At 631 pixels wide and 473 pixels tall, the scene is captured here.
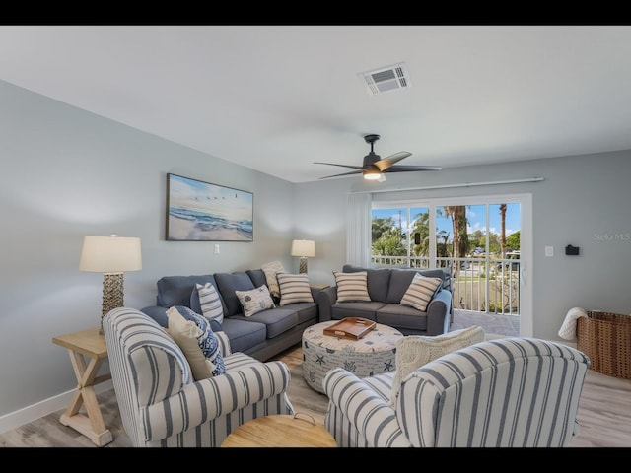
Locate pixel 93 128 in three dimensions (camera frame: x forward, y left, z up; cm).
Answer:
(254, 188, 91)

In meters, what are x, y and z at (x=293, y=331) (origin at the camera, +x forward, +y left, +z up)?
(3.41, 0.25, -1.08)

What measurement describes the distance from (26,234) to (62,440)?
142cm

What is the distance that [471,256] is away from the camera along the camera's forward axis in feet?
14.3

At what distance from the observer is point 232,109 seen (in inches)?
96.7

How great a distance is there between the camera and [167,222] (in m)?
3.16

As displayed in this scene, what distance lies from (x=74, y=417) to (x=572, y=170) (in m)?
5.39

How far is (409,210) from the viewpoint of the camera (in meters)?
4.66

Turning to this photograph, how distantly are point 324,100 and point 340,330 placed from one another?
1.92 meters

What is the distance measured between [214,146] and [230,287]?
1.60 meters

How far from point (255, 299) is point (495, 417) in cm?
268

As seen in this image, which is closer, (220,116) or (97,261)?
(97,261)

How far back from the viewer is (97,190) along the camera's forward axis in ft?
8.42

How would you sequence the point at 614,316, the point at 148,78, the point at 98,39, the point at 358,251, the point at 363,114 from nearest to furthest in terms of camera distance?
the point at 98,39 < the point at 148,78 < the point at 363,114 < the point at 614,316 < the point at 358,251

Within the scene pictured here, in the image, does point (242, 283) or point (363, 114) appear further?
point (242, 283)

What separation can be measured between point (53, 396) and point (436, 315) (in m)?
3.43

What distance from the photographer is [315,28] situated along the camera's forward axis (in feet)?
4.90

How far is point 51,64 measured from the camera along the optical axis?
1846 mm

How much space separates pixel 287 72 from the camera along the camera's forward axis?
189cm

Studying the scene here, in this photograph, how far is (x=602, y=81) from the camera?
6.47ft

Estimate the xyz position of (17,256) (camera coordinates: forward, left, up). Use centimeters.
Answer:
(212, 209, -14)

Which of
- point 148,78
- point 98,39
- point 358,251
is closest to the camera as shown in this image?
point 98,39

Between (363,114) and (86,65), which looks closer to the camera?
(86,65)
